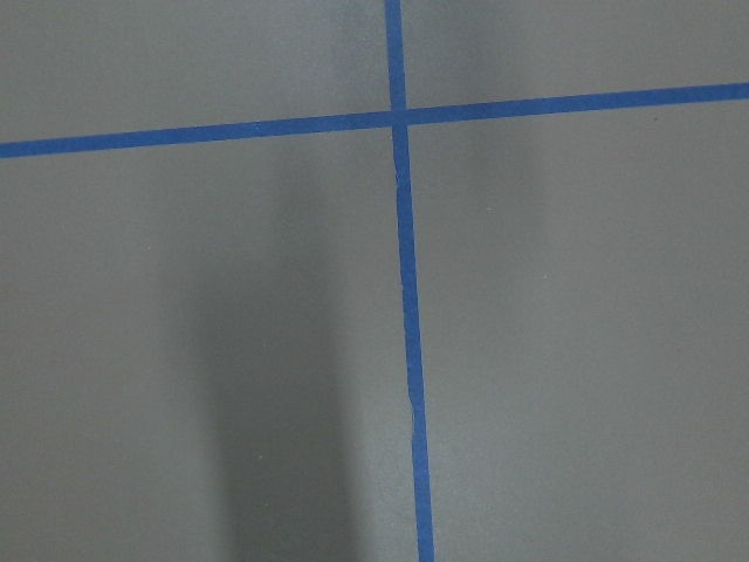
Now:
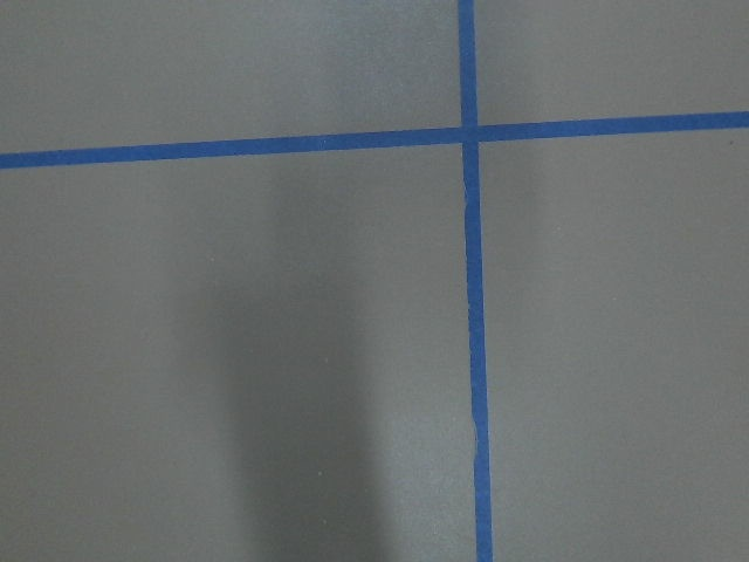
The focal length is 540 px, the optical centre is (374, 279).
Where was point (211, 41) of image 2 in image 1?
[143, 31]
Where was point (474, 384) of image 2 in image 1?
[410, 364]
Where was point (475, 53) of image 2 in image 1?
[403, 36]
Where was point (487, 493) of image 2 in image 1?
[425, 470]
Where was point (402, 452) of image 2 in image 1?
[340, 432]
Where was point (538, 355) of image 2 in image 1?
[472, 333]
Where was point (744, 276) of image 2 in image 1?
[672, 252]
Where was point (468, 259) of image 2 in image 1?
[401, 240]
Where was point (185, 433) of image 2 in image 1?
[128, 419]
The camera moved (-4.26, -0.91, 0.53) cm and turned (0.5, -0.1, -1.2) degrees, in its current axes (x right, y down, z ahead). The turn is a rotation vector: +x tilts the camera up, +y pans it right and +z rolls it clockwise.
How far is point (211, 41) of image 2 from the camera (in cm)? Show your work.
Same point in image 1: (143, 31)
Lens distortion: small
With the camera's turn undone = (143, 31) rotated by (-0.5, 0.1, 1.2) degrees = (150, 32)
Parallax in x = 150 − 211 = -61 px
Pixels from centre = 150 − 374 = -224 px
Depth = (focal length × move right − pixels from centre × move ahead) ÷ parallax = (540 × (-4.26) − (-224) × 0.53) ÷ (-61) = (-2300.4 − (-118.72)) ÷ (-61) = -2181.68 ÷ (-61) = 35.8 cm
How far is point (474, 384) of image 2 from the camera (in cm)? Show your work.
Same point in image 1: (410, 364)
Lens distortion: small
With the camera's turn undone = (410, 364) rotated by (-0.5, 0.1, 1.2) degrees = (409, 370)
Parallax in x = 409 − 474 = -65 px
Pixels from centre = 409 − 374 = 35 px
Depth = (focal length × move right − pixels from centre × move ahead) ÷ parallax = (540 × (-4.26) − 35 × 0.53) ÷ (-65) = (-2300.4 − 18.55) ÷ (-65) = -2318.95 ÷ (-65) = 35.7 cm
